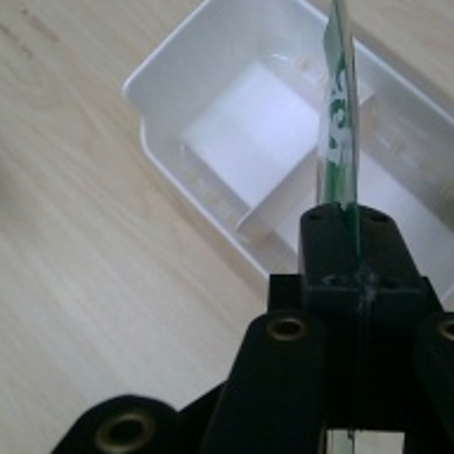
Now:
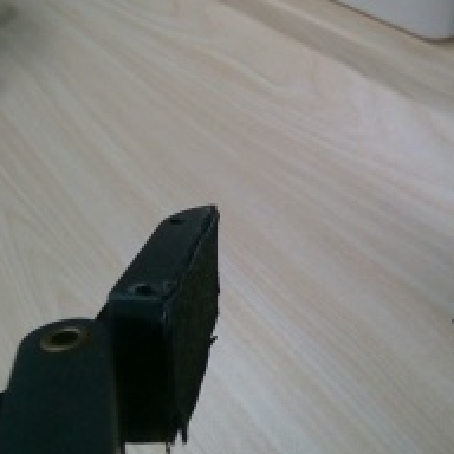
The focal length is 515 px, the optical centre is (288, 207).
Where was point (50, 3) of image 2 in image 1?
[8, 149]
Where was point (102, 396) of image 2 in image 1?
on the gripper
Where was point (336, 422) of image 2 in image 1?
out of view
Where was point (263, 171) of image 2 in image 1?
hidden
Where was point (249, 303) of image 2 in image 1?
out of view
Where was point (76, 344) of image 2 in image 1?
on the gripper
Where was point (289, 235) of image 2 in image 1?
hidden
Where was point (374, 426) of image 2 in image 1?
out of view
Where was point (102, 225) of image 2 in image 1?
hidden
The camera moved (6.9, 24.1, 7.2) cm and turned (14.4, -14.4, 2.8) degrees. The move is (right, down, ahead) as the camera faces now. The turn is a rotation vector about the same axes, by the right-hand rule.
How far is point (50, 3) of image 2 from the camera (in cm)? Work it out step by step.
In image 1: (8, 149)
Lens distortion: small
Corrected for the turn = (8, 149) rotated by (-14.4, 14.4, -2.8) degrees = (158, 289)
Parallax in y = 289 - 3 = 286 px
Pixels from centre = 289 - 207 = 82 px
Depth = (focal length * move down - pixels from centre * move ahead) / parallax = (515 * 24.1 - 82 * 7.2) / 286 = (12411.5 - 590.4) / 286 = 11821.1 / 286 = 41.3 cm
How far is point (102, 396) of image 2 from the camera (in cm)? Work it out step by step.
In image 1: it moves with the camera, so can't triangulate
Depth ~ 5.7 cm
